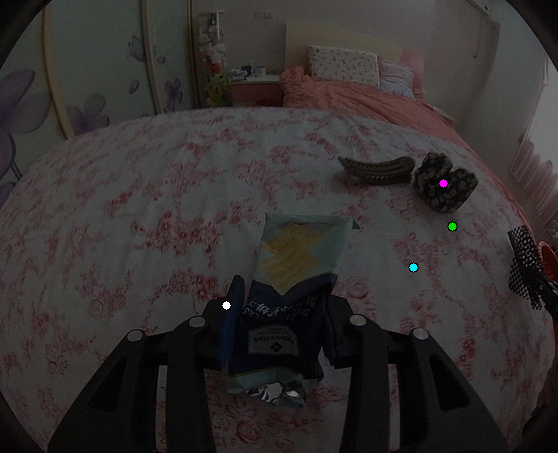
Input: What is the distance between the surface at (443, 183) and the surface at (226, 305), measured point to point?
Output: About 22 cm
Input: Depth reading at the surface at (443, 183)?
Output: About 17 cm
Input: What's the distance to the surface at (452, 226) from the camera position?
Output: About 18 cm
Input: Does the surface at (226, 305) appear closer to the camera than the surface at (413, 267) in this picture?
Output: Yes
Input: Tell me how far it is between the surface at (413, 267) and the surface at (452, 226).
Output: About 9 cm
